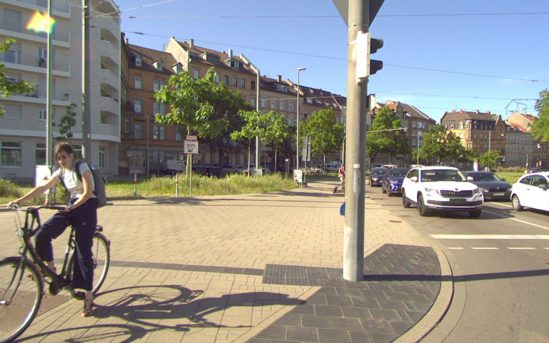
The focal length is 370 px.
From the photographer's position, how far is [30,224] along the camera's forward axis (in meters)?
3.17

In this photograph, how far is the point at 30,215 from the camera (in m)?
3.16

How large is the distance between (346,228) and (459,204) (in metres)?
4.92

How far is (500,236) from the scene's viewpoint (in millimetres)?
8772

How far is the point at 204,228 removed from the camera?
8.32 metres

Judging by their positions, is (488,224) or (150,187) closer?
(488,224)

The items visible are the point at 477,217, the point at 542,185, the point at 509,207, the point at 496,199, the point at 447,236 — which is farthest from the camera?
the point at 496,199

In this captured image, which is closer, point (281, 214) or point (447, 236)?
point (447, 236)

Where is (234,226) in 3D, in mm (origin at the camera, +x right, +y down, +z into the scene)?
(-937, 1238, 8567)

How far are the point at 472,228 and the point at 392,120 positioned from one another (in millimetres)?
66233

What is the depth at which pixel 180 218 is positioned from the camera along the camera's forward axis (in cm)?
953

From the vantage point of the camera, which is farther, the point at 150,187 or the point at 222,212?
the point at 150,187

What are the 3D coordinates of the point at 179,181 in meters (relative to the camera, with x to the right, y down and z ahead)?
(-4.93, 0.49, 18.82)

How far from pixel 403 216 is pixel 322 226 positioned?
3999 millimetres

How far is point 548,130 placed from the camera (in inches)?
2524

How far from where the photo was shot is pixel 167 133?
59.1 metres

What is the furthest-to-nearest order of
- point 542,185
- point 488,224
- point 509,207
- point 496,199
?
point 496,199, point 509,207, point 542,185, point 488,224

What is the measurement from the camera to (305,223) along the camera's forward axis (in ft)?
30.7

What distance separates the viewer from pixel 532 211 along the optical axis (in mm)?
13621

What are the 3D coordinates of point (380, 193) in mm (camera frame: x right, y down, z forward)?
(6440, 1304, 23085)

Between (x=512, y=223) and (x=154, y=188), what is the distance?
14828mm

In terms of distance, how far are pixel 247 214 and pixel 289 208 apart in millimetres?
2262

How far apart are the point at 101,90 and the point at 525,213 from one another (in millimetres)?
40005
